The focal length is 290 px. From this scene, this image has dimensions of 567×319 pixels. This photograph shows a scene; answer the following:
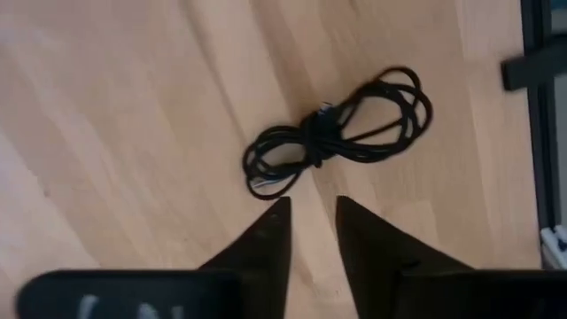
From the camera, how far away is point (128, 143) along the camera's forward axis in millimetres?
229

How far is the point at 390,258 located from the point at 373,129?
0.170 meters

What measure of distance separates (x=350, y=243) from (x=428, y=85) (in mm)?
171

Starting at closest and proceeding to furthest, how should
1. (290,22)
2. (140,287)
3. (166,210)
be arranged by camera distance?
(140,287)
(290,22)
(166,210)

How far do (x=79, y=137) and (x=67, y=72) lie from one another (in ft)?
0.165

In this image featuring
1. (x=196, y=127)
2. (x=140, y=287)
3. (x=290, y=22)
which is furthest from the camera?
(x=196, y=127)

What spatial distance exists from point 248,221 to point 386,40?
6.97 inches

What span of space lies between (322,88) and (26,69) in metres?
0.225

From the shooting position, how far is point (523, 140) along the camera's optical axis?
219 mm

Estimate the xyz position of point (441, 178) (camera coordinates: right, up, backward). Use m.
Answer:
(0.125, -0.013, -0.229)

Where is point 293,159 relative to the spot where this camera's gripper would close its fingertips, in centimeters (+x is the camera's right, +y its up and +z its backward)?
(-0.4, 2.1, -11.9)

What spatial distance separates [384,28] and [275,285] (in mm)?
196

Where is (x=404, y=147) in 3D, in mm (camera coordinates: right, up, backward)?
(84, 10, -203)

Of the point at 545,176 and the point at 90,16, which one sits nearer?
the point at 90,16

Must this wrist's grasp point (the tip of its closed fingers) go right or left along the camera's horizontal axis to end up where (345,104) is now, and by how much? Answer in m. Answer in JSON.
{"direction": "right", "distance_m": 0.034}

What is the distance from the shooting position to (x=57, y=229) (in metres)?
0.252

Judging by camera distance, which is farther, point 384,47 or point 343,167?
point 343,167

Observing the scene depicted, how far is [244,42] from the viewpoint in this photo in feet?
0.675

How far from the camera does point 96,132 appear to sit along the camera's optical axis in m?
0.227

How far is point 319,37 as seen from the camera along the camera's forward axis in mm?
203

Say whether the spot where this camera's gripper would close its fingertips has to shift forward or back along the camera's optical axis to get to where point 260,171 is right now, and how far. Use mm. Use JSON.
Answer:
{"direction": "forward", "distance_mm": 119}

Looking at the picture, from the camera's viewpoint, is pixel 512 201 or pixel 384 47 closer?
pixel 384 47

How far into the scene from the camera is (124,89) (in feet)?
0.712

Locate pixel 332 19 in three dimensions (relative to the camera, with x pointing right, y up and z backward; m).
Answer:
(0.033, 0.100, -0.200)

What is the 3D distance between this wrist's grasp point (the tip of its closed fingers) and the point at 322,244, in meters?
0.149

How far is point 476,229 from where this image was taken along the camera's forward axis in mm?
240

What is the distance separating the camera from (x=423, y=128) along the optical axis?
211 millimetres
